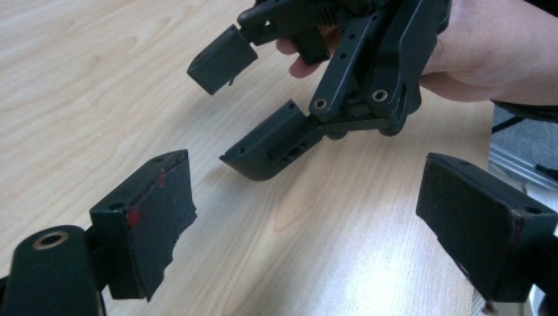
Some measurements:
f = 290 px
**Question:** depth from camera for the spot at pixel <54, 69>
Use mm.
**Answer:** 246

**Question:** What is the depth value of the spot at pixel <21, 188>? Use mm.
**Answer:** 181

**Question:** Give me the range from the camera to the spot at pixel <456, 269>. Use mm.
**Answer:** 187

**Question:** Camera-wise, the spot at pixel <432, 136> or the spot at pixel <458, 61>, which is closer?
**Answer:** spot at pixel <458, 61>

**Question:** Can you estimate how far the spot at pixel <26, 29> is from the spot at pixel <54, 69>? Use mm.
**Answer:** 71

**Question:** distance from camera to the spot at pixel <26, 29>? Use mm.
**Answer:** 273

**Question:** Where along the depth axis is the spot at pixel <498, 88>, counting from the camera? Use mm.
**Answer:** 163

